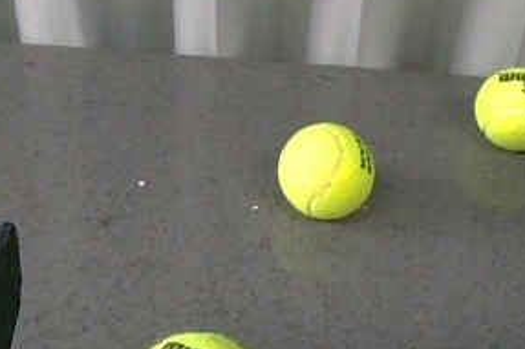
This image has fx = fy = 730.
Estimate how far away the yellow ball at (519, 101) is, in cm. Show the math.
Physical size ≈ 6.7 cm
Endpoints: (519, 68), (519, 150)
Size in the image = 150 - 68 = 82 px
Depth = focal length · physical size / size in the image = 730 · 6.7 / 82 = 59.6 cm
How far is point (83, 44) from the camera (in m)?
0.726
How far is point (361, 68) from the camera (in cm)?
72.0
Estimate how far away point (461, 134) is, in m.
0.626
